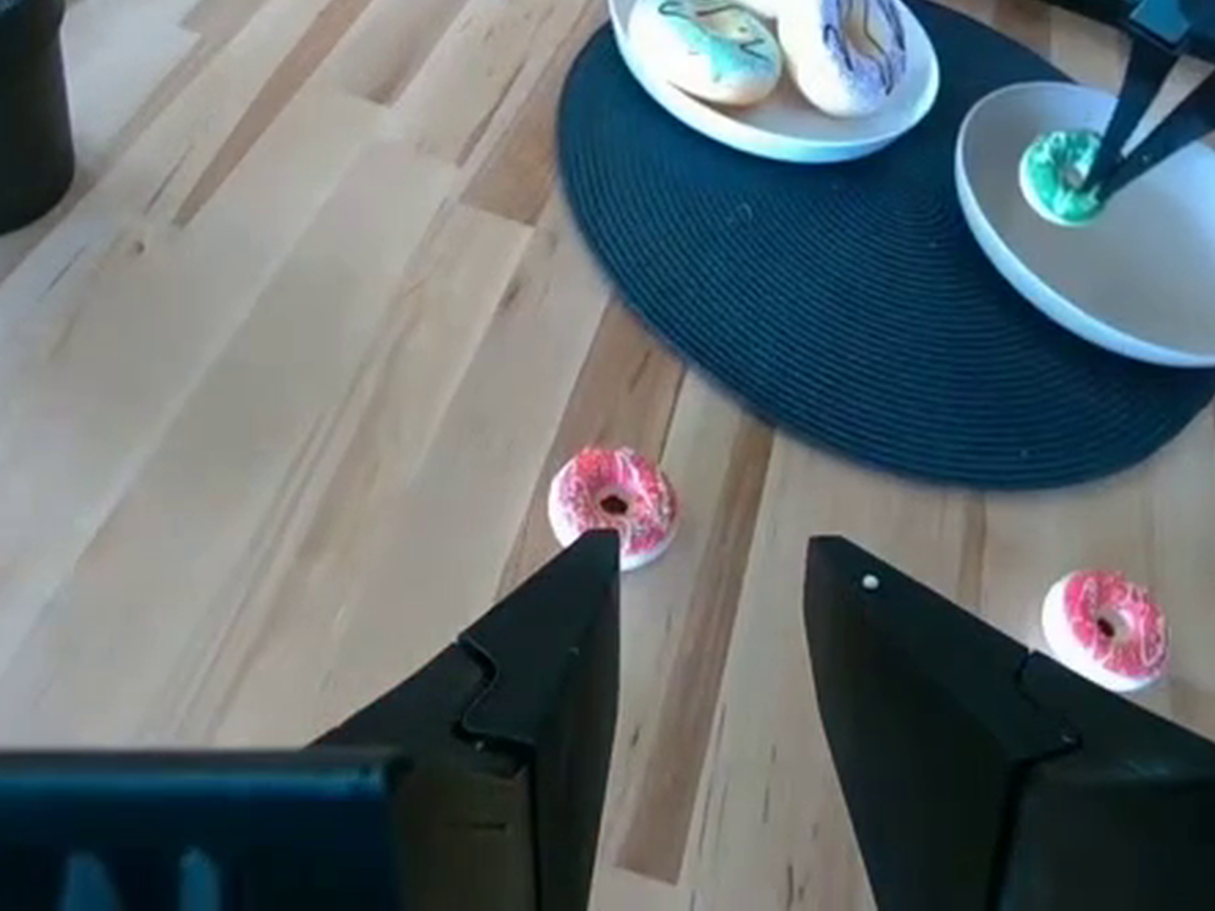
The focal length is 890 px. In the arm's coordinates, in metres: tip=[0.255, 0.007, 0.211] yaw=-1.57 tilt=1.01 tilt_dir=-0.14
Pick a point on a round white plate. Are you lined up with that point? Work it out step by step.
Round white plate: at (774, 130)
Spot straight below the gripper: (538, 892)
Offset right in the picture ≈ 0.095 m
Offset up in the picture ≈ 0.363 m
Picture right, in the arm's axes = (cos(yaw), sin(yaw)) = (cos(-1.57), sin(-1.57)) = (0.001, -1.000)
Picture up, in the arm's axes = (-sin(yaw), cos(yaw)) = (1.000, 0.001)
Move = offset right × picture right + offset up × picture up = 0.095 × (0.001, -1.000) + 0.363 × (1.000, 0.001) = (0.363, -0.095) m
New position = tip + move = (0.255, 0.007) + (0.363, -0.095) = (0.618, -0.088) m
Length of the move = √(0.363² + (-0.095)²) = 0.375 m
Lined up (within 0.02 m)? 0.375 ≥ 0.02, so no
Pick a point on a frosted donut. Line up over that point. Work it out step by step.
Frosted donut: at (610, 495)
Spot straight below the gripper: (538, 892)
Offset right in the picture ≈ 0.015 m
Offset up in the picture ≈ 0.134 m
Picture right, in the arm's axes = (cos(yaw), sin(yaw)) = (cos(-1.57), sin(-1.57)) = (0.001, -1.000)
Picture up, in the arm's axes = (-sin(yaw), cos(yaw)) = (1.000, 0.001)
Move = offset right × picture right + offset up × picture up = 0.015 × (0.001, -1.000) + 0.134 × (1.000, 0.001) = (0.134, -0.015) m
New position = tip + move = (0.255, 0.007) + (0.134, -0.015) = (0.389, -0.008) m
Length of the move = √(0.134² + (-0.015)²) = 0.135 m
Lined up before moving (within 0.02 m)? 0.135 ≥ 0.02, so no
